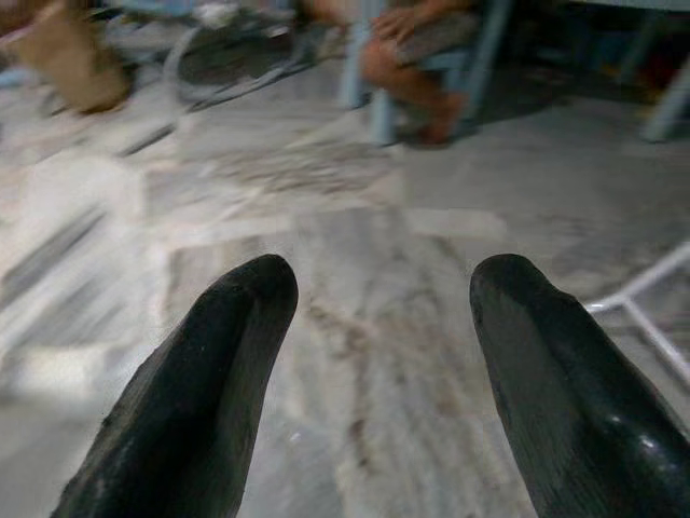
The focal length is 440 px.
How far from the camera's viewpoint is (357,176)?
4.242ft

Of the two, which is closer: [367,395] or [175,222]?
[367,395]

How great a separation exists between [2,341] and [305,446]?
653 mm

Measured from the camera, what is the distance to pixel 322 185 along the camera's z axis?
4.128 ft

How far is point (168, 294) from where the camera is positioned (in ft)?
3.205

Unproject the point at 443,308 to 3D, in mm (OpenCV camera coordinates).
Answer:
(222, 124, 995)

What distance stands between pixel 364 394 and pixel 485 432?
9.35 inches

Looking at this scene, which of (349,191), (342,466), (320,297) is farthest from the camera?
(349,191)

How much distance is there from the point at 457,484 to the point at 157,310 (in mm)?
691

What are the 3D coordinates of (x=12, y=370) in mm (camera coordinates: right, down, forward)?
(-650, 228, 849)

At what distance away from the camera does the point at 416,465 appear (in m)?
0.780

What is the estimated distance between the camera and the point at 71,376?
0.848 meters

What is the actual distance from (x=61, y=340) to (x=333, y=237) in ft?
2.080

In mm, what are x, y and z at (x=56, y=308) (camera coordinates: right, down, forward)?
(-624, 118, 938)

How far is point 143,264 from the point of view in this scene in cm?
102.6

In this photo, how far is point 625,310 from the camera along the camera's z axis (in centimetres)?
101.0

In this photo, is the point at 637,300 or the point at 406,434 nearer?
the point at 406,434

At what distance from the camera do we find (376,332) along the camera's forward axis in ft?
3.095

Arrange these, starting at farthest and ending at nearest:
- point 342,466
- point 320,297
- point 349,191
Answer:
point 349,191 → point 320,297 → point 342,466

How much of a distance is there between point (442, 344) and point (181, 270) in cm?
61.7

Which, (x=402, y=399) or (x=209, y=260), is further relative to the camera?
(x=209, y=260)

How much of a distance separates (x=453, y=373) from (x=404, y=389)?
108mm

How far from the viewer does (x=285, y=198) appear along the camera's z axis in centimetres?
121.0
